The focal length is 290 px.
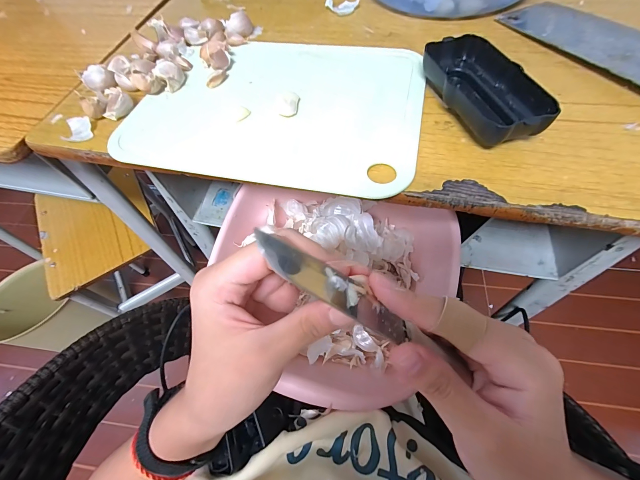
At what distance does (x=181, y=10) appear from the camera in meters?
0.365

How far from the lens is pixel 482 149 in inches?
8.27

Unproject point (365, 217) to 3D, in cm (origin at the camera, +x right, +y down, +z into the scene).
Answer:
(4.5, -2.2, 28.6)

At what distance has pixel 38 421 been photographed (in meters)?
0.278

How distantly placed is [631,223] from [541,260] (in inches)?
6.53

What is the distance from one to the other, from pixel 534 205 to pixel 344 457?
0.227m

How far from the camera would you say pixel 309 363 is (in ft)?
0.850

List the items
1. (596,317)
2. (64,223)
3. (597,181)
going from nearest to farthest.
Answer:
(597,181) → (64,223) → (596,317)

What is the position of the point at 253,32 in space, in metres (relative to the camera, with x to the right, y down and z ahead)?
(-0.075, -0.233, 0.326)

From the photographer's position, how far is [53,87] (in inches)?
11.81

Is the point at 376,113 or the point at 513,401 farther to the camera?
the point at 376,113

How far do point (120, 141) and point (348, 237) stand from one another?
21.3cm

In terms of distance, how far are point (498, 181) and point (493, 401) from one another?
13.5cm

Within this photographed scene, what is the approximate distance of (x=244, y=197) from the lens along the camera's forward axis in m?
0.290

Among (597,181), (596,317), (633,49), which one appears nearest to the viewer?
(597,181)

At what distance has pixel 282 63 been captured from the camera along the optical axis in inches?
11.14

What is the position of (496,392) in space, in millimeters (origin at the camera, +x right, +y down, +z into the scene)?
(78, 67, 128)

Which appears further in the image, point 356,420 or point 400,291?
point 356,420

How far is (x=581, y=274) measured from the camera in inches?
12.26

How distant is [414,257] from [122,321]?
353mm

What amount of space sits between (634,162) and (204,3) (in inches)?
18.61

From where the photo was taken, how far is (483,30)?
29.7 cm

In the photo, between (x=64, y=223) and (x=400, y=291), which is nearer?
(x=400, y=291)
